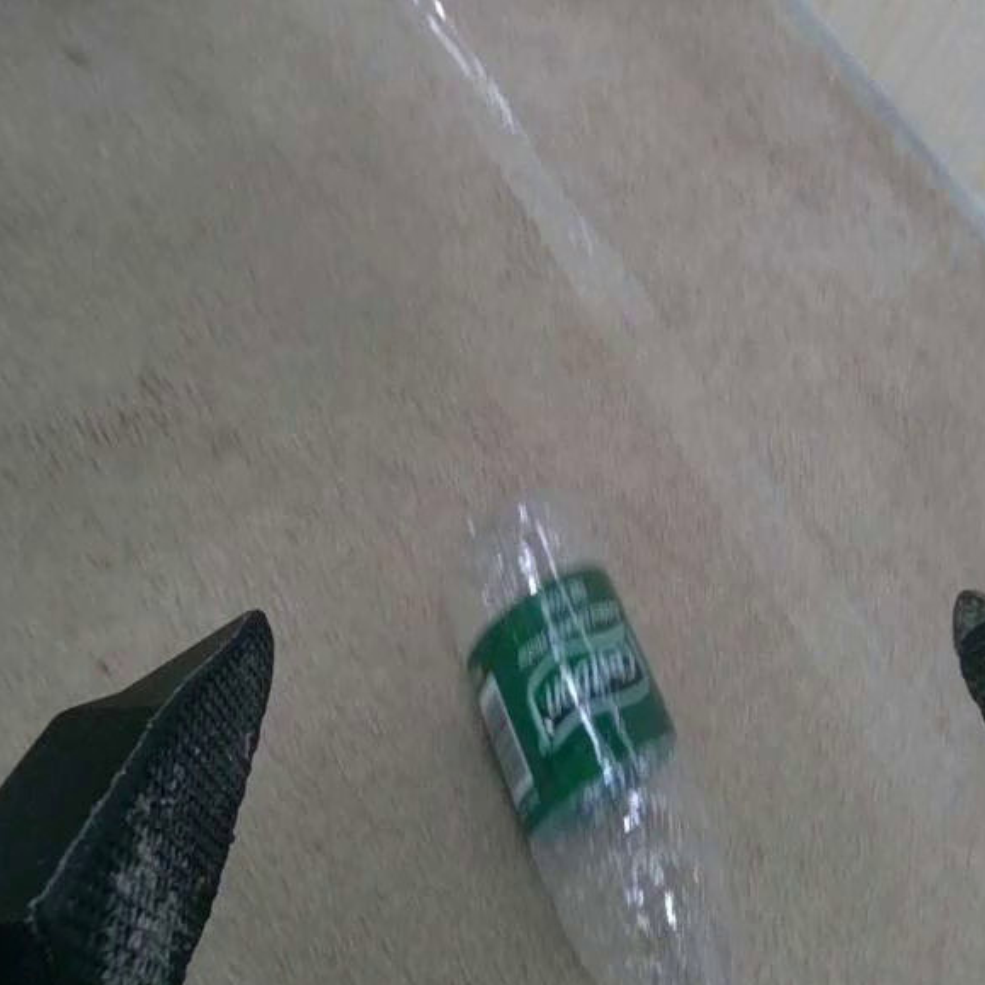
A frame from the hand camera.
How wide do my fingers need to spread to hold the green label? No need to be exact. Say it as you would aloud.
Answer:
fifty-five millimetres
camera to the green label distance pls
No need to be exact. Say it as you would aloud.
Answer:
two hundred sixty-three millimetres
